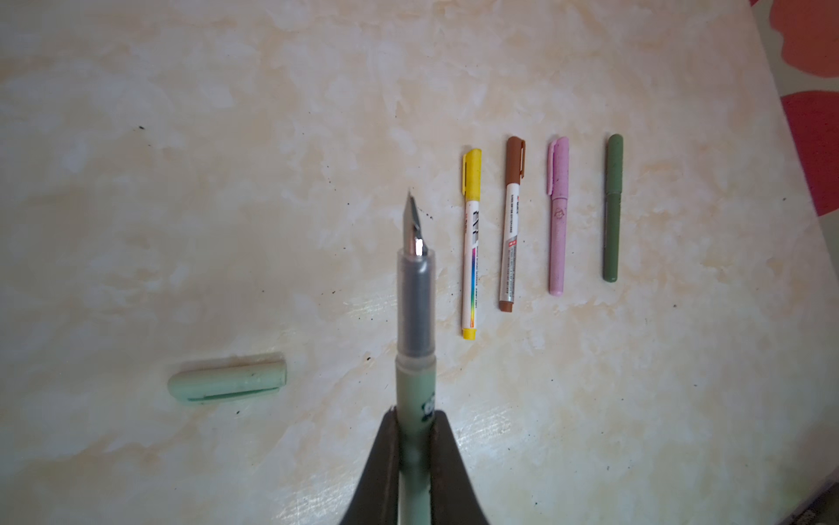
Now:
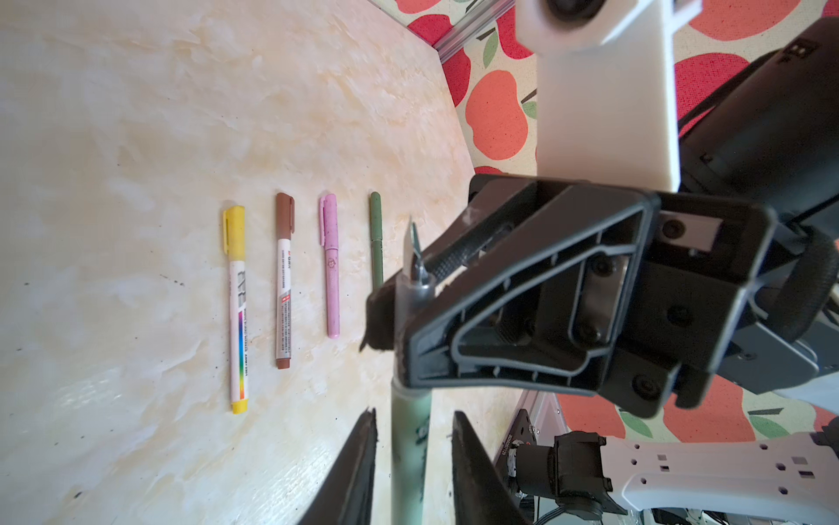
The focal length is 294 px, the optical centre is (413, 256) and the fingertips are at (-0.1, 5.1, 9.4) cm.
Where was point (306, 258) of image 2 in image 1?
[532, 206]
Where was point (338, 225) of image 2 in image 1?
[568, 173]
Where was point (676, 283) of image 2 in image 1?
out of view
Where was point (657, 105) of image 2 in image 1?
out of view
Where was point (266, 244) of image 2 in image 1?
[496, 189]
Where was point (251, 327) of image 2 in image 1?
[481, 265]
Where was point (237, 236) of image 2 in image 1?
[473, 179]
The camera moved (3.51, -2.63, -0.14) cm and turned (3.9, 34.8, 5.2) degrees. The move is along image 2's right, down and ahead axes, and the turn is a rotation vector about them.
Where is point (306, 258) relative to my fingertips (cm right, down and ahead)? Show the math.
Same point in image 1: (532, 206)
Lens distortion: small
Corrected for the turn = (532, 206) rotated by (-3.9, -34.8, -5.2) degrees = (342, 227)
Disparity in x = 342 − 306 = 36 px
Pixels from centre = 342 − 413 = -71 px
Depth = (focal length × move right − pixels from centre × move ahead) / disparity = (294 × 3.51 − (-71) × (-0.14)) / 36 = (1031.94 − 9.94) / 36 = 1022 / 36 = 28.4 cm
Right of the camera = (x − centre x) × depth / focal length = (306 − 413) × 28.4 / 294 = -10.3 cm
Down from the camera = (y − centre y) × depth / focal length = (258 − 256) × 28.4 / 294 = 0.2 cm
Offset = (right, down, depth) − fingertips = (-10.3, 0.2, 28.4) − (-0.1, 5.1, 9.4) = (-10.2, -4.9, 19.0) cm
Would the fingertips close on that exact spot? no
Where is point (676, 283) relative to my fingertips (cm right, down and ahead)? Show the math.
Same point in image 1: out of view, so can't triangulate
Estimated depth ≈ 9.3 cm
Right of the camera = (x − centre x) × depth / focal length = (676 − 413) × 9.3 / 294 = 8.3 cm
Down from the camera = (y − centre y) × depth / focal length = (283 − 256) × 9.3 / 294 = 0.9 cm
Offset = (right, down, depth) − fingertips = (8.3, 0.9, 9.3) − (-0.1, 5.1, 9.4) = (8.4, -4.2, -0.1) cm
Would the fingertips close on that exact spot? no
